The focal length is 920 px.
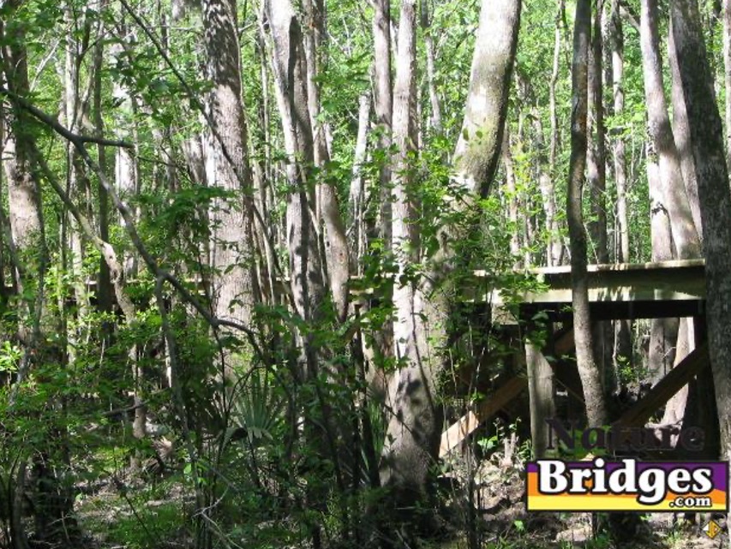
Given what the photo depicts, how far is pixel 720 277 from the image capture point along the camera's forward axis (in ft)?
23.6

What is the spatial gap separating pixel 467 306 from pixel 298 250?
94.3 inches

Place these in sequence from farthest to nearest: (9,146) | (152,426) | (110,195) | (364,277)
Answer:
(152,426) > (9,146) > (364,277) > (110,195)

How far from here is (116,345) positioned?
716 cm

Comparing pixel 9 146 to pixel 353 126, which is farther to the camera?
pixel 353 126

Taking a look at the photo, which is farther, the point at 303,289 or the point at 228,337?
the point at 303,289

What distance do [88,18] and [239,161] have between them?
4394 millimetres

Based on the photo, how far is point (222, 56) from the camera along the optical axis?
1102 centimetres

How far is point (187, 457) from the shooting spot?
6988 mm

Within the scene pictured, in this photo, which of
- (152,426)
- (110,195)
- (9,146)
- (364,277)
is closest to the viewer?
(110,195)

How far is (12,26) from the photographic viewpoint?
20.6ft

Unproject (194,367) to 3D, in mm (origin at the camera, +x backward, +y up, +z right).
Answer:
(-6515, -663, -1216)

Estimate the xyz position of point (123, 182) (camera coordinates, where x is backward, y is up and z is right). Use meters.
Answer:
(-22.81, 2.30, -6.00)

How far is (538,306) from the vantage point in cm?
978

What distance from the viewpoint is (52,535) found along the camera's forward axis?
8289mm

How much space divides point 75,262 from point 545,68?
1819cm

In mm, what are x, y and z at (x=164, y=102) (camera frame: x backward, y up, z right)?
(-8647, 1622, -1888)

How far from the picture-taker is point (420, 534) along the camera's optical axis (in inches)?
311

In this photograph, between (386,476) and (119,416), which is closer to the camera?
(386,476)

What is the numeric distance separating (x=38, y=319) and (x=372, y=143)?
1227 cm

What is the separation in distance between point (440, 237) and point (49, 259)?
4.29 meters

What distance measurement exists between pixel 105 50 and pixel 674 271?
12376mm

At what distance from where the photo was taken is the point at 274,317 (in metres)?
6.03
